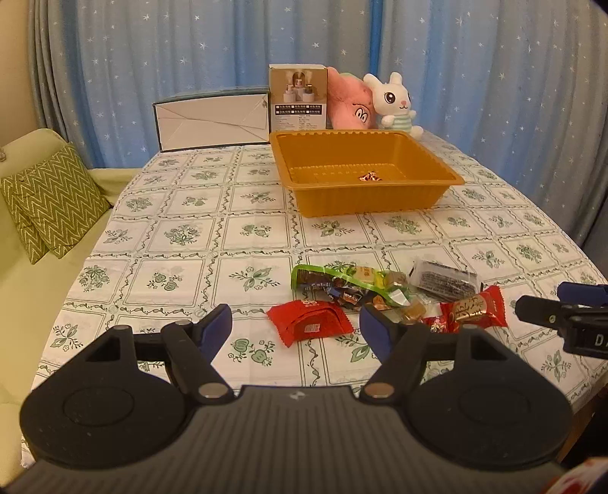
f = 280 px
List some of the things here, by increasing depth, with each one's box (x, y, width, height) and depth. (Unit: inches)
1. red snack packet: [423, 285, 84, 47], 8.3 in
2. red snack packet: [266, 300, 88, 47], 8.9 in
3. clear plastic snack packet: [291, 264, 122, 46], 10.0 in
4. clear plastic snack packet: [409, 259, 72, 42], 10.3 in
5. orange plastic basket: [270, 130, 194, 87], 19.8 in
6. white cardboard box: [154, 87, 116, 64], 23.3 in
7. brown white product box: [269, 64, 58, 67], 23.4 in
8. white rabbit plush toy: [363, 72, 61, 67], 23.5 in
9. pink plush toy: [327, 66, 49, 64], 24.9 in
10. blue star curtain: [30, 0, 340, 167], 32.6 in

